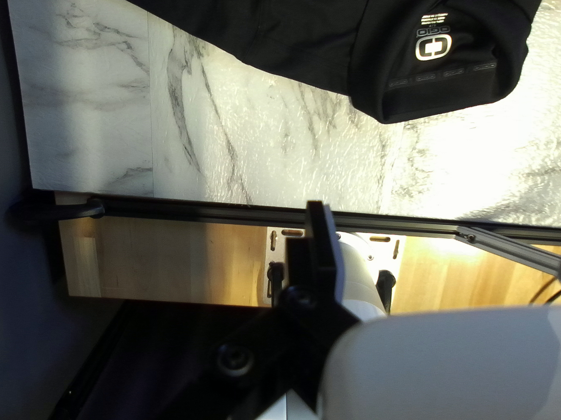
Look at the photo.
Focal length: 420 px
Which is at a greater distance from the camera, point x=27, y=309 or the shirt collar @ x=452, y=85?
point x=27, y=309
Tell me how far into the scene point x=328, y=111 sits, measured from the camera. Measure in mm. Just the number.
510
Along the viewing direction, how far away is point x=4, y=66, in mm? Just the number.
491
Point x=472, y=385 vs point x=96, y=24: is the first one farther from the camera?
No.
